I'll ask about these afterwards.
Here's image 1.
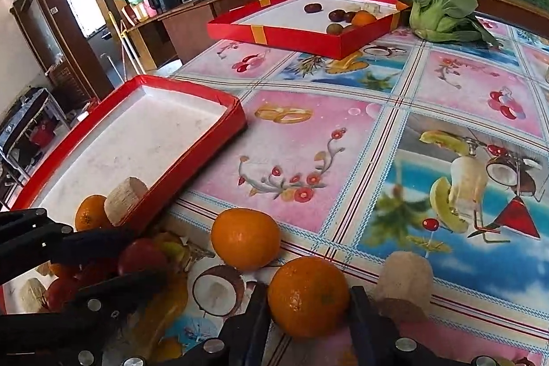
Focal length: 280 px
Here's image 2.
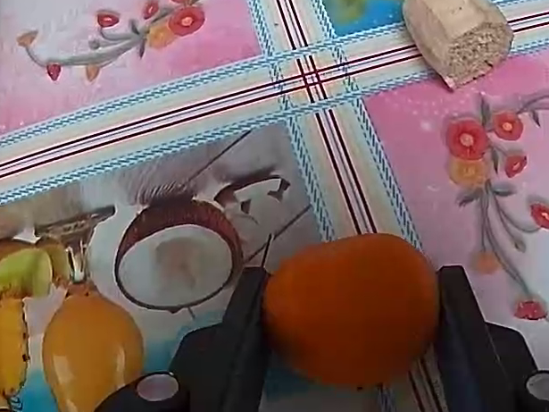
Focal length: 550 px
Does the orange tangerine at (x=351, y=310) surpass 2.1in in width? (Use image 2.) No
